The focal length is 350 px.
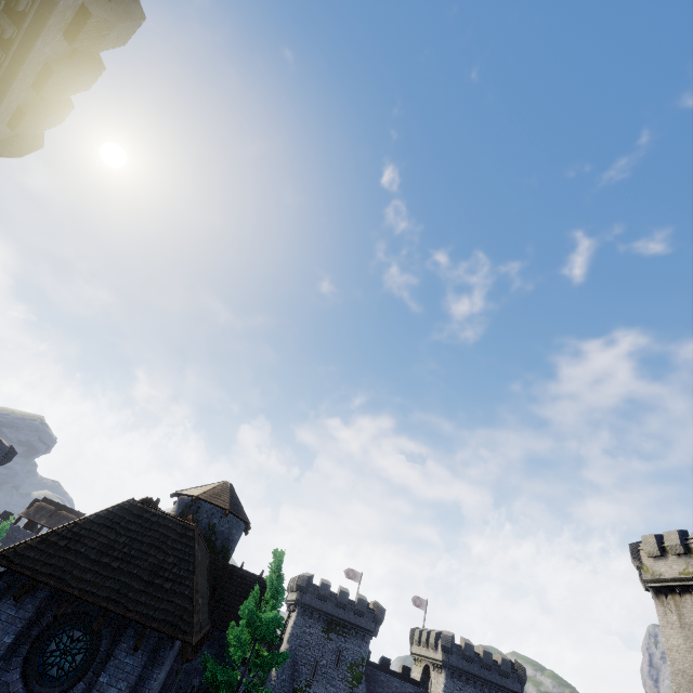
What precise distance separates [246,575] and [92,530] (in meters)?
14.1

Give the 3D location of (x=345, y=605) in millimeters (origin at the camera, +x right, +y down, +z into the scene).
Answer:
(-68, 32510, 43438)

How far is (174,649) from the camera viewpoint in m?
11.9

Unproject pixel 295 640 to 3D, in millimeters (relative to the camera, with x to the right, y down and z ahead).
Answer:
(-6086, 34786, 41000)

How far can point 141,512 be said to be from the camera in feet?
46.9

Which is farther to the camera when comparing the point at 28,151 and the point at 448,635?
the point at 448,635

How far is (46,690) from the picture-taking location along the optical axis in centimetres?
1022

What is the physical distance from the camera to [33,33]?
8516 millimetres

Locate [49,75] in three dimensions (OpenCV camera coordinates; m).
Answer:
(-8.76, -7.99, 10.21)

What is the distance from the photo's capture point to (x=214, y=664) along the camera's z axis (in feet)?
42.1

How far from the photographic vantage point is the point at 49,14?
8156 mm

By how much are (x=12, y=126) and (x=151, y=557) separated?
1607cm

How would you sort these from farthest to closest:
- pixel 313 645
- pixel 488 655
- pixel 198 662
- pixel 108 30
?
pixel 488 655
pixel 313 645
pixel 198 662
pixel 108 30

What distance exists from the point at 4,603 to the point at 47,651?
6.50ft

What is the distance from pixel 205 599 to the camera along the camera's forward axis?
677 inches

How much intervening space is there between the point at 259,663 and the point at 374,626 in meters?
37.8

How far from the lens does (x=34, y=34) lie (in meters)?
8.55

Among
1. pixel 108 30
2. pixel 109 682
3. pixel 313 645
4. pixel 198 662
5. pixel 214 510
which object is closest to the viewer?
pixel 108 30

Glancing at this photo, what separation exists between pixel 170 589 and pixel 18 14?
16804 mm

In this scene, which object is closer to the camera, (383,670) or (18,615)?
(18,615)

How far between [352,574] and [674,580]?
39633 mm

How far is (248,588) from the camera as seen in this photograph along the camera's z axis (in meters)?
23.0

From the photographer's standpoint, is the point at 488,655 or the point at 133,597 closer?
the point at 133,597
